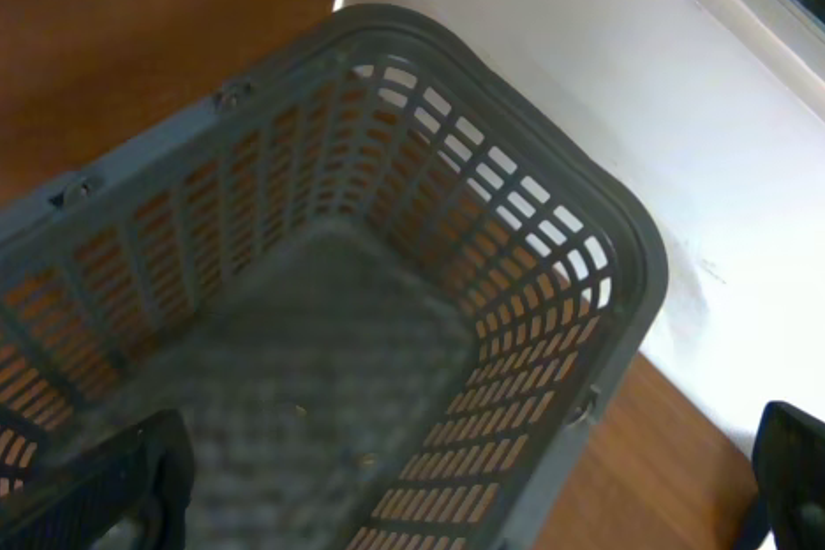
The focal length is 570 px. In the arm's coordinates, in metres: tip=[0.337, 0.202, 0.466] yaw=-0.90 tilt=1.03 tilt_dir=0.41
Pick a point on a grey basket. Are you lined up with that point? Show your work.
Grey basket: pixel (372, 131)
Going straight down, the gripper lands at: (249, 534)
Error right in the picture ≈ 0.032 m
Error up in the picture ≈ 0.314 m
Picture right, in the arm's axes = (cos(yaw), sin(yaw)) = (cos(-0.90), sin(-0.90)) = (0.622, -0.783)
Picture up, in the arm's axes = (-sin(yaw), cos(yaw)) = (0.783, 0.622)
Move = error right * picture right + error up * picture up = 0.032 * (0.622, -0.783) + 0.314 * (0.783, 0.622) = (0.266, 0.170) m
Goal = tip + move = (0.337, 0.202) + (0.266, 0.170) = (0.603, 0.372) m
Distance to move = sqrt(0.266^2 + 0.170^2) = 0.316 m
Lined up (within 0.02 m)? 0.316 >= 0.02, so no
